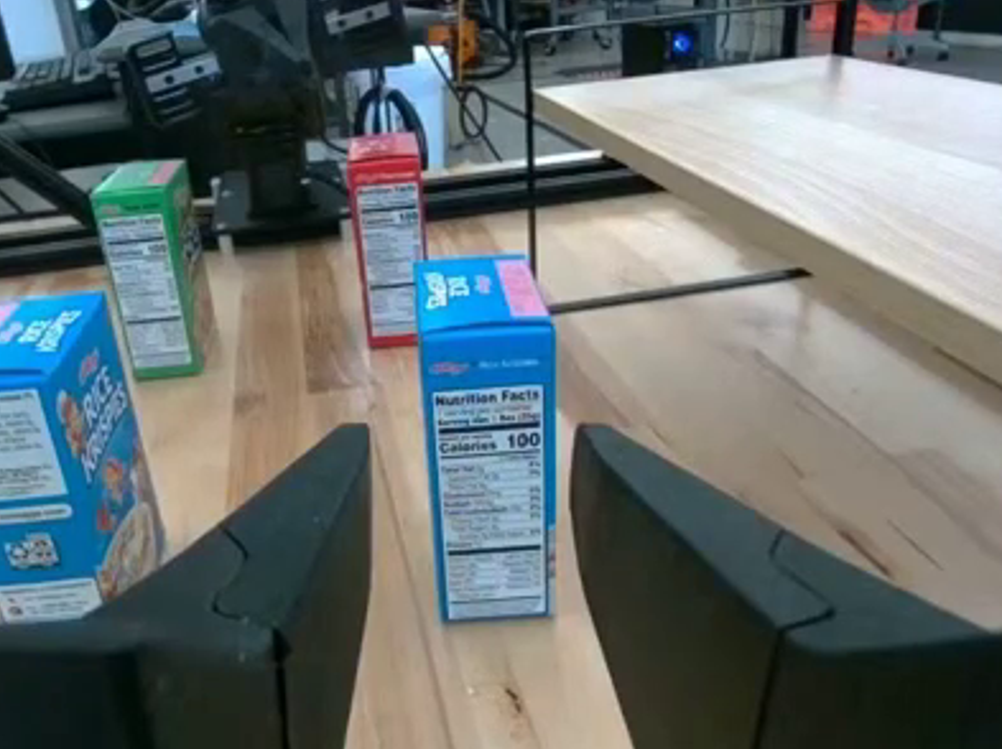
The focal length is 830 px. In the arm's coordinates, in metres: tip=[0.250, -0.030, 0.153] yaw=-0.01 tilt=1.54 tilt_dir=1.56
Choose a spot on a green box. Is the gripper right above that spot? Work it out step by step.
Green box: pixel (141, 199)
Where the gripper would land: below the image
Error right in the image ≈ -0.163 m
Error up in the image ≈ 0.372 m
Image right, in the arm's axes = (cos(yaw), sin(yaw)) = (cos(-0.01), sin(-0.01)) = (1.000, -0.010)
Image up, in the arm's axes = (-sin(yaw), cos(yaw)) = (0.010, 1.000)
Move = error right · image right + error up · image up = -0.163 · (1.000, -0.010) + 0.372 · (0.010, 1.000) = (-0.159, 0.374) m
Target = tip + move = (0.250, -0.030) + (-0.159, 0.374) = (0.091, 0.344) m
Length of the move = √((-0.159)² + 0.374²) = 0.406 m
Lined up (within 0.02 m)? 0.406 ≥ 0.02, so no
